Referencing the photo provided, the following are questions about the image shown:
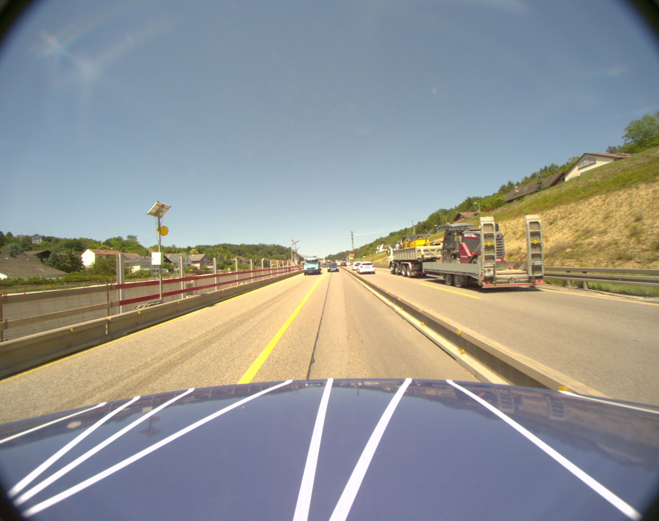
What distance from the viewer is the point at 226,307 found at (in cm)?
929

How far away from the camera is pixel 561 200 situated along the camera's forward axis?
2265 cm

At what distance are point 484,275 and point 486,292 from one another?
1.75 meters

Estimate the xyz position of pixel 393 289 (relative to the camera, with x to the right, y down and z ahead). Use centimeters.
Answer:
(343, 145, 1269)

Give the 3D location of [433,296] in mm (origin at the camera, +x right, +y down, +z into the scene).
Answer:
(4483, 1448, 10058)

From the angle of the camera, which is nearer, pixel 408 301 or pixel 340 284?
pixel 408 301

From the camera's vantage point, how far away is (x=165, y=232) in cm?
765

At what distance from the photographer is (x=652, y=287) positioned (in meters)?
7.12

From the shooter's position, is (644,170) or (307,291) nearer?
(307,291)

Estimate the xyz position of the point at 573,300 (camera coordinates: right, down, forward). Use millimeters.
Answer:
(8655, 1315, 8262)

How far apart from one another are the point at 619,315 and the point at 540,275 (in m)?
3.36

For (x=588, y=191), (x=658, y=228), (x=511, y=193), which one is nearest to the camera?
(x=658, y=228)

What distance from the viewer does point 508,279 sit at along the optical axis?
8481 mm

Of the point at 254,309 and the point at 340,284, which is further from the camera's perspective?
the point at 340,284

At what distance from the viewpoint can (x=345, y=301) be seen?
9.62m

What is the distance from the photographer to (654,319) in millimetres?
5661

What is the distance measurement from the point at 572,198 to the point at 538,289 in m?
20.6

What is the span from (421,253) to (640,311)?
33.0 feet

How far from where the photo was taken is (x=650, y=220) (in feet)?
42.0

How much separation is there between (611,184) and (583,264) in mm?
12298

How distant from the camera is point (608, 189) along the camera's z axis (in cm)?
1861

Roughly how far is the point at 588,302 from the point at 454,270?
4751mm

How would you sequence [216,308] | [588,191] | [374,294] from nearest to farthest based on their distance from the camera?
[216,308], [374,294], [588,191]
